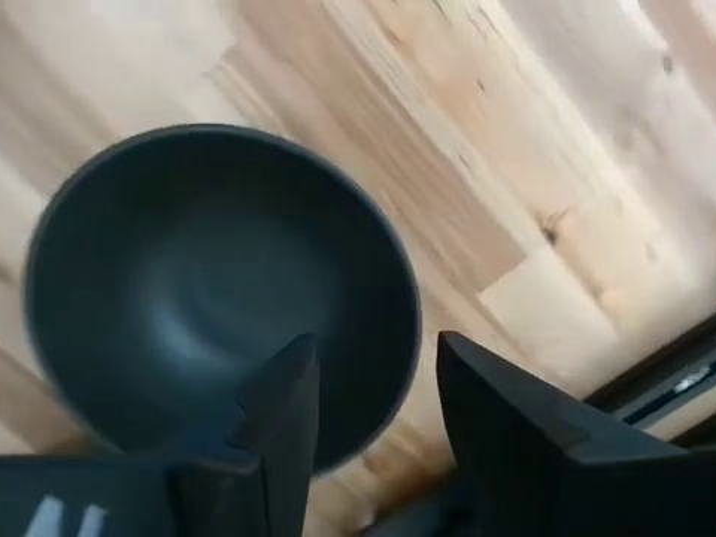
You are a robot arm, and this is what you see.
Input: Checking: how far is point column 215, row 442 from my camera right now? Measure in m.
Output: Around 0.060 metres.
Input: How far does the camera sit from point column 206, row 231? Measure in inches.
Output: It's 8.9 inches away.
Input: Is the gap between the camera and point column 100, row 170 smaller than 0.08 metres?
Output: No.
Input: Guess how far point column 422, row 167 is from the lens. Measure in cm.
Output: Roughly 23.8 centimetres.
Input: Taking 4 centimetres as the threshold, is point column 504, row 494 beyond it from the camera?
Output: Yes.
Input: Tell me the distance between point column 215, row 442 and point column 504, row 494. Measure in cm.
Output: Roughly 4.4 centimetres.
